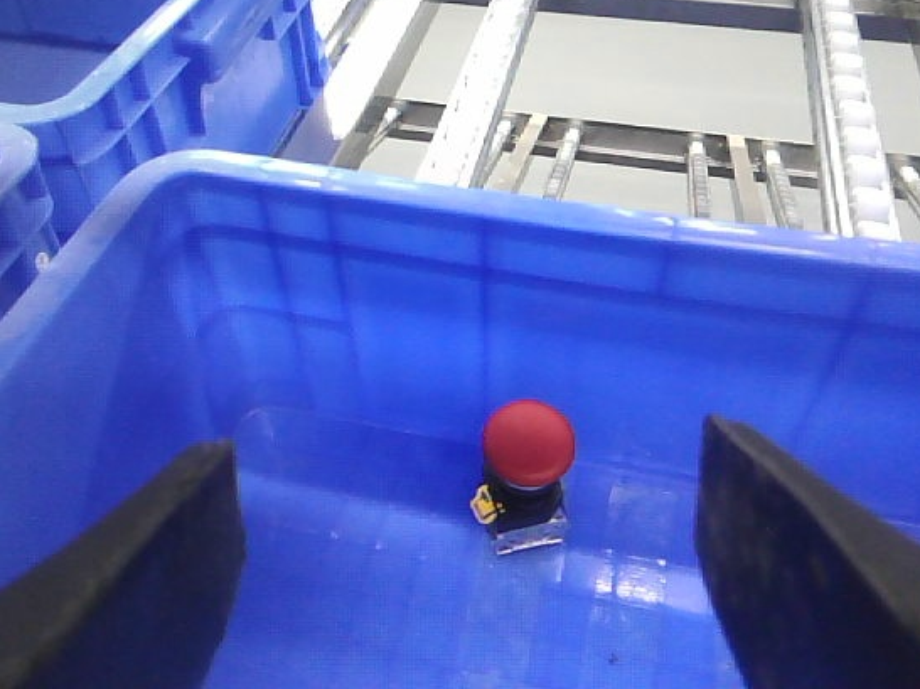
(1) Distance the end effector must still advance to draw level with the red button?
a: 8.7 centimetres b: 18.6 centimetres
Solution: b
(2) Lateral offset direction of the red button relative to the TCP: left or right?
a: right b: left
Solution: a
